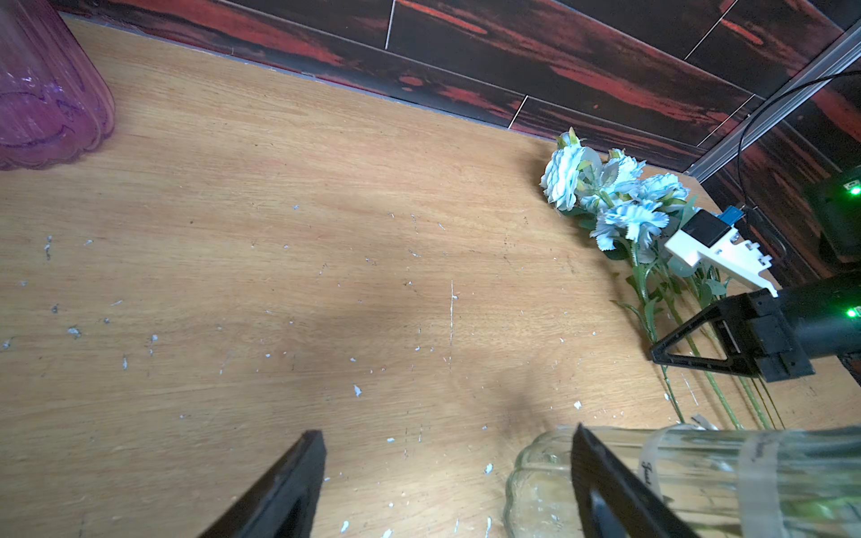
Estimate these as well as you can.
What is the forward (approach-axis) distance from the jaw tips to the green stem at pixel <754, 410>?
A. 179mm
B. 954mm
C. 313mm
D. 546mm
A.
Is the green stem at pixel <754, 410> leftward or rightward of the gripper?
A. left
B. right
B.
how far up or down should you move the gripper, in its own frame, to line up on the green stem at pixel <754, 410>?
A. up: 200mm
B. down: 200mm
B.
